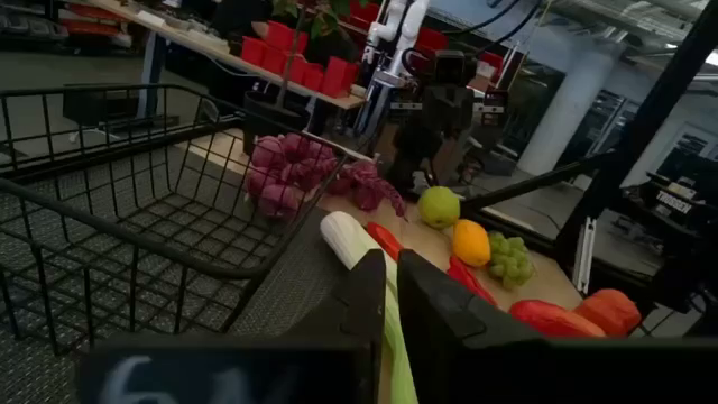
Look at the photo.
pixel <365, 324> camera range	62 millimeters
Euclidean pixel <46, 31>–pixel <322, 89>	3564 millimeters
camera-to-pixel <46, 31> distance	3798 millimeters
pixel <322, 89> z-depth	2347 millimeters
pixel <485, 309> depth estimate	69 millimeters
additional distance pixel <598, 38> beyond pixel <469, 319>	4349 millimeters
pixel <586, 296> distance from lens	646 millimeters
